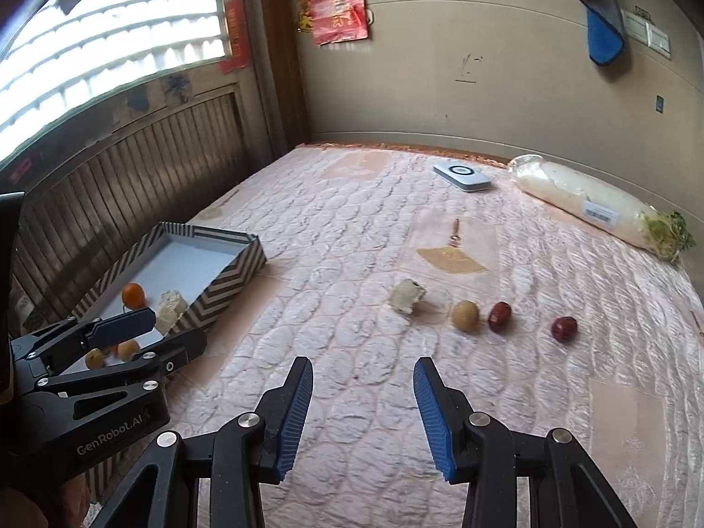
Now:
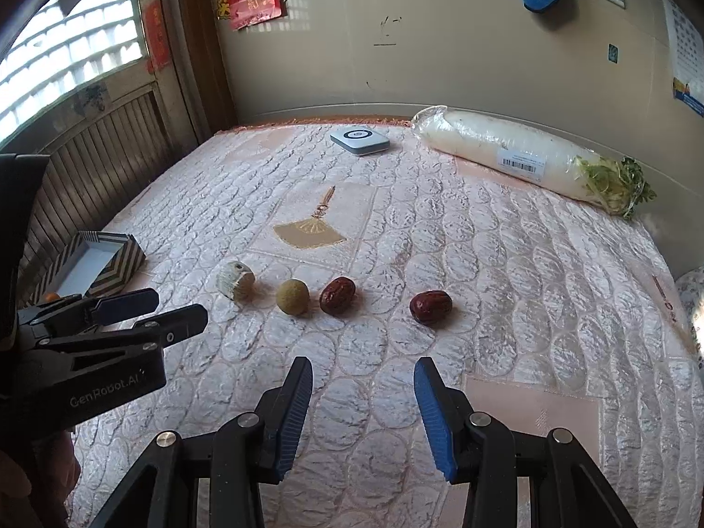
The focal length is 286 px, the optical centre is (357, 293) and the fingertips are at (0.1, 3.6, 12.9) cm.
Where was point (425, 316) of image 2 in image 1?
[564, 335]
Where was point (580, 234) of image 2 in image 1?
[643, 277]
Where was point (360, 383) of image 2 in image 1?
[525, 386]
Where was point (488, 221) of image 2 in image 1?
[582, 263]
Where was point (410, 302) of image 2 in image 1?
[552, 324]
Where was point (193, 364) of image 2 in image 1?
[371, 373]
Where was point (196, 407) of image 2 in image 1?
[384, 415]
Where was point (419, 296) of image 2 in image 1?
[558, 320]
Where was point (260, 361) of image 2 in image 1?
[446, 370]
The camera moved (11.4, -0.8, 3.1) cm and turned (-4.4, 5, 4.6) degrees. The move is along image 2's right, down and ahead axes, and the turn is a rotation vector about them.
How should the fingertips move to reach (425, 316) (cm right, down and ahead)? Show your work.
Match in image 1: (564, 335)
Lens distortion: too large to triangulate
Estimated depth ≈ 17.5 cm
Right of the camera = (x - centre x) · depth / focal length = (425 - 357) · 17.5 / 286 = 4.2 cm
Down from the camera = (y - centre y) · depth / focal length = (316 - 293) · 17.5 / 286 = 1.4 cm
Offset = (right, down, depth) - fingertips = (4.2, 1.4, 17.5) - (0.1, 3.6, 12.9) = (4.1, -2.2, 4.6) cm
Between the fingers? no
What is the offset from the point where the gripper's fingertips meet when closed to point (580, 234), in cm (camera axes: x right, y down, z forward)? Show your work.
Match in image 1: (643, 277)
Lens distortion: too large to triangulate
Estimated depth ≈ 22.4 cm
Right of the camera ≈ 23.1 cm
Down from the camera ≈ -6.1 cm
Offset = (right, down, depth) - fingertips = (23.1, -6.1, 22.4) - (0.1, 3.6, 12.9) = (23.0, -9.7, 9.5) cm
Between the fingers? no
